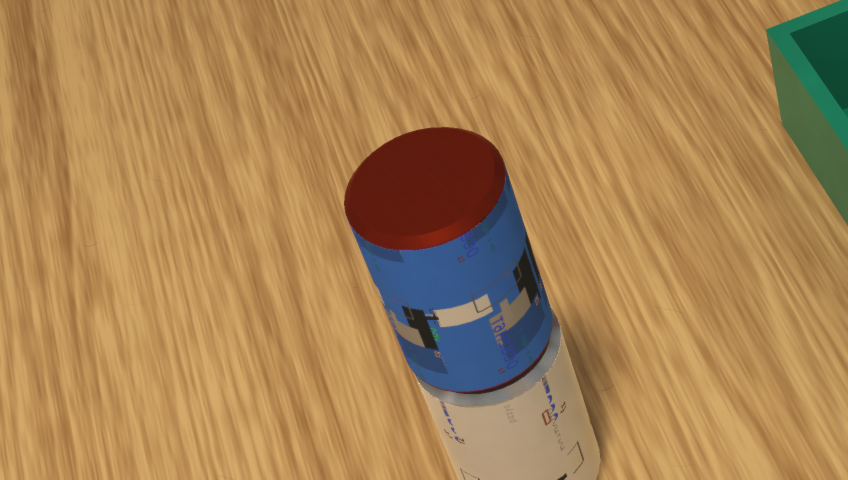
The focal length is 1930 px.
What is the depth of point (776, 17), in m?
1.190
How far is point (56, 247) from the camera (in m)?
1.217
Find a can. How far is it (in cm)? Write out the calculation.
Pixel: (450, 258)
Endpoints: (402, 135), (505, 382)
Span in pixels = sqrt((505 - 402)^2 + (382 - 135)^2) = 268 px
Real span: about 12.6 cm
Distance = focal length * real span / span in pixels = 1930 * 12.6 / 268 = 90.7 cm
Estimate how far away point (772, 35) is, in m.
1.070
